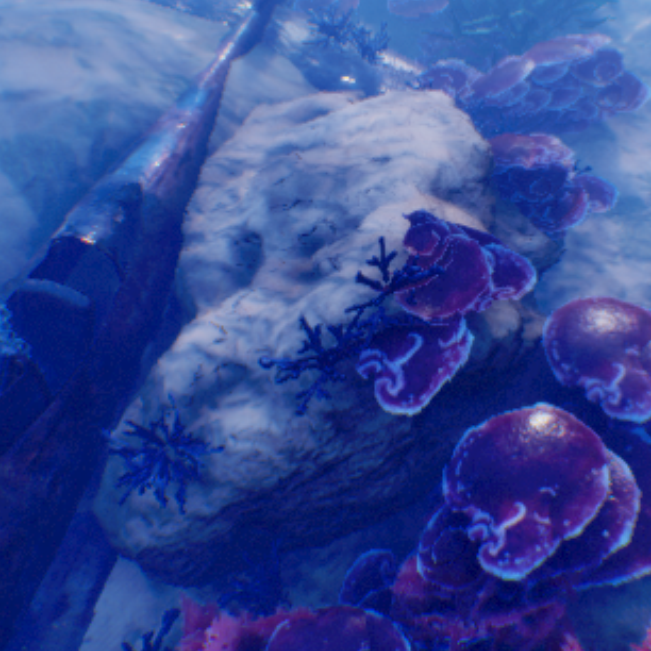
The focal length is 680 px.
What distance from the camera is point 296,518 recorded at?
17.9 feet

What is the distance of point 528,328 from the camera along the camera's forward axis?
5442 mm

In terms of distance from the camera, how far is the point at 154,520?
5365mm

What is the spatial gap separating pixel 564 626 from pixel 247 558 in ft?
7.68

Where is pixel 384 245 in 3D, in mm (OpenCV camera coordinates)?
(416, -566, 4577)

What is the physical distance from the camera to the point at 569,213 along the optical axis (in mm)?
5938

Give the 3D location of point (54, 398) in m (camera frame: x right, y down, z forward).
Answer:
(-1.84, 0.45, 5.19)

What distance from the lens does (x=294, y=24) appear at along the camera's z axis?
8178 mm

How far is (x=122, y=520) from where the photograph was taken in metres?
5.65

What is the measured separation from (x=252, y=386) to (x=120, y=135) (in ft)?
9.58

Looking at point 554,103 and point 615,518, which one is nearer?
point 615,518

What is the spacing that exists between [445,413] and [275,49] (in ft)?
16.2

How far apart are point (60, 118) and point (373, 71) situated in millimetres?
3664

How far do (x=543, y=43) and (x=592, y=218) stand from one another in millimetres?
2381

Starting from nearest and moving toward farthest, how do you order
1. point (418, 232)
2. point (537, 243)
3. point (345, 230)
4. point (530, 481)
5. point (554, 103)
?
point (530, 481), point (418, 232), point (345, 230), point (537, 243), point (554, 103)

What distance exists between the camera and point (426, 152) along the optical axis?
550 cm

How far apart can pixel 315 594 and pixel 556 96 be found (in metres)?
5.98

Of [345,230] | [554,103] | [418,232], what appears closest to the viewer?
[418,232]

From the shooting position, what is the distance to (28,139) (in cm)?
638

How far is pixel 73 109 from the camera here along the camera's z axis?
6.41m

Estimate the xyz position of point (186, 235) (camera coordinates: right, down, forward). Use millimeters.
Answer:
(-1241, -885, 6450)

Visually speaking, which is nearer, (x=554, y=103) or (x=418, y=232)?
(x=418, y=232)

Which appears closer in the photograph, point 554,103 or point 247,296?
point 247,296
